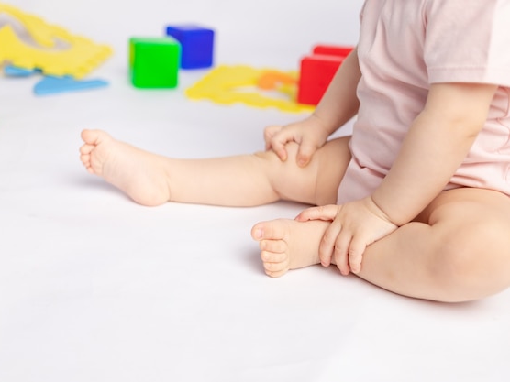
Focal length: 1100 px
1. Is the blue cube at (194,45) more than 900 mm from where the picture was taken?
Yes
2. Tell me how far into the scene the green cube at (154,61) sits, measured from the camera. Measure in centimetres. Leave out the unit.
145.8
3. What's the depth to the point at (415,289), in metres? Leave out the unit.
0.949
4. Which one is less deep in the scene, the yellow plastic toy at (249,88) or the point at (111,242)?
point at (111,242)
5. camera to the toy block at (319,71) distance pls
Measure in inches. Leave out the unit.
54.6
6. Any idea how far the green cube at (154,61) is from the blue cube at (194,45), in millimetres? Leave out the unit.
119
